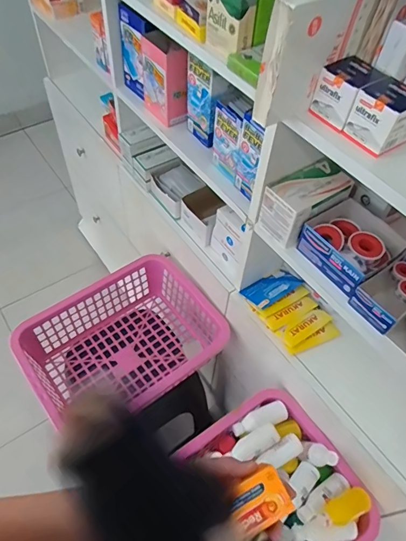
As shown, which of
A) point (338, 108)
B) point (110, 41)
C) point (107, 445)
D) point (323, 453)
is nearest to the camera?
point (107, 445)

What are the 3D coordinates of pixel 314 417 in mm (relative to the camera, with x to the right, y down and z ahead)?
(236, 312, 862)

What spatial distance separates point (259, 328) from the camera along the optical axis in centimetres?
83.2

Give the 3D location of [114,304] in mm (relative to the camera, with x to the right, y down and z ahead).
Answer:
(-228, 87, 1054)

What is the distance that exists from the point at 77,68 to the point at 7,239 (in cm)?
94.6

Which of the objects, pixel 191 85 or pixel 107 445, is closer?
pixel 107 445

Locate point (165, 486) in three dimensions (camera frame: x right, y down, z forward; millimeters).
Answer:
(-32, 185, 348)

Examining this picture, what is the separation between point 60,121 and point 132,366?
0.965 meters

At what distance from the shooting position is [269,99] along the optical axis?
1.534 ft

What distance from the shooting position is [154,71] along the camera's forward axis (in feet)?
2.582

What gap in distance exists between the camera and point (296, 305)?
2.738 ft

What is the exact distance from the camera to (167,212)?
0.991m

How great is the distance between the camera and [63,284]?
5.437ft

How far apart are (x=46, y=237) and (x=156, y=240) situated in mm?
1113

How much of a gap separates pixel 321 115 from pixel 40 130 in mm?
2014

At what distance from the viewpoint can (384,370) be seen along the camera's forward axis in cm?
79.1

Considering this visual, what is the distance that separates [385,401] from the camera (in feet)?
2.549

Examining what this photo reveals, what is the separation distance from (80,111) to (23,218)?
83.7cm

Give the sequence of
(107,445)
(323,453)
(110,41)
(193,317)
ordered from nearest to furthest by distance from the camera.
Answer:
(107,445)
(323,453)
(110,41)
(193,317)

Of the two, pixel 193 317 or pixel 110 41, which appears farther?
pixel 193 317

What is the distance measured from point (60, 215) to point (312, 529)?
6.126 ft

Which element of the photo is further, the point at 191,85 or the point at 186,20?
the point at 191,85

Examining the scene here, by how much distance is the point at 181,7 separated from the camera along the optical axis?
2.035 feet
